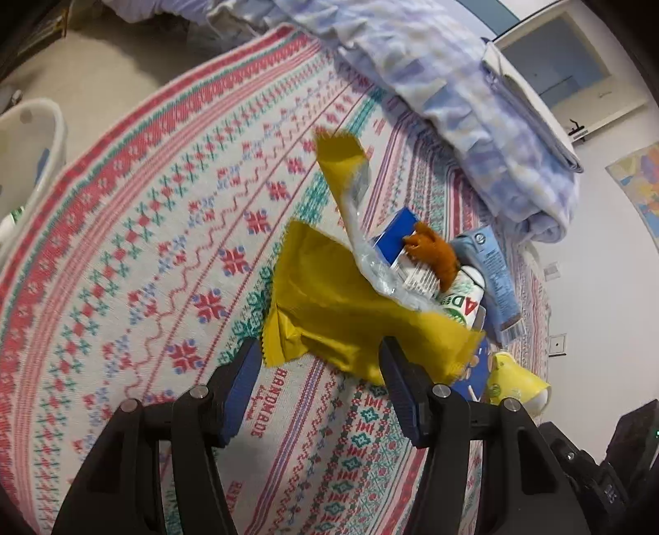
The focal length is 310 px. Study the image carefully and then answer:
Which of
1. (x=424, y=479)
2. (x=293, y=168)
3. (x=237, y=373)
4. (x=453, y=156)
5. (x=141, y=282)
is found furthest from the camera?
(x=453, y=156)

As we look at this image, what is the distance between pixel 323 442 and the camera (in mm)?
135

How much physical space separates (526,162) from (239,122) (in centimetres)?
37.0

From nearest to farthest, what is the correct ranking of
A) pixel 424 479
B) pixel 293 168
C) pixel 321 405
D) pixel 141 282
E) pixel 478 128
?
pixel 424 479, pixel 141 282, pixel 321 405, pixel 293 168, pixel 478 128

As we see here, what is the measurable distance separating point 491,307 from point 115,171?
319 millimetres

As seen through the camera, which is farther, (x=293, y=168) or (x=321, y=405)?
(x=293, y=168)

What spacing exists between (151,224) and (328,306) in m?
0.106

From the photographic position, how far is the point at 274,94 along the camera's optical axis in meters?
0.191

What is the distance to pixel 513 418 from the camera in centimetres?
5.0

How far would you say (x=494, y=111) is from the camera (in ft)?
0.742

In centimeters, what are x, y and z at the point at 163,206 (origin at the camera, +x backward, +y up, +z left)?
(-12.4, 4.1, 9.0)

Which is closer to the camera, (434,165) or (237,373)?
(237,373)

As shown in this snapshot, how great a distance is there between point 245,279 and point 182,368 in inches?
2.38

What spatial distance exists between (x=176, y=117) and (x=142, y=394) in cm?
18.0

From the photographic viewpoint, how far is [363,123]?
9.51 inches

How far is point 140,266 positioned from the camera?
11.1 centimetres

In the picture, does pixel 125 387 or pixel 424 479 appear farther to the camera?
pixel 125 387

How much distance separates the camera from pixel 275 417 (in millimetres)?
127

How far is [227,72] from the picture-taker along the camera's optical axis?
0.172m

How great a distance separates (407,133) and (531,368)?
439 millimetres

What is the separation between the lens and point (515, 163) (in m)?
0.253

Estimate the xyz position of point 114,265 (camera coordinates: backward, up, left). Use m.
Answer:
(-0.103, 0.006, 0.108)

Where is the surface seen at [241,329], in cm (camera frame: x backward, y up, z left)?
(-13.2, -2.8, 4.2)
